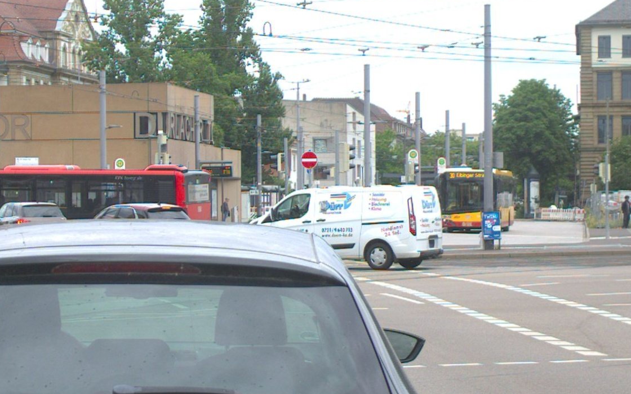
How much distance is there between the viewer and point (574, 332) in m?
24.0

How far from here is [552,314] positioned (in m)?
27.3

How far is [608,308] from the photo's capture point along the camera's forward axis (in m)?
28.4

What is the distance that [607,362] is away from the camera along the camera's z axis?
19.9 meters

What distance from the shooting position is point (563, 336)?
23.1 metres

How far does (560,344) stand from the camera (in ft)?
73.0

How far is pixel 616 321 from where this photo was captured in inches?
1027

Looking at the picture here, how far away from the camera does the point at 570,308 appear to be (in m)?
28.4

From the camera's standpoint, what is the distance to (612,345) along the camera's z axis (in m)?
22.3
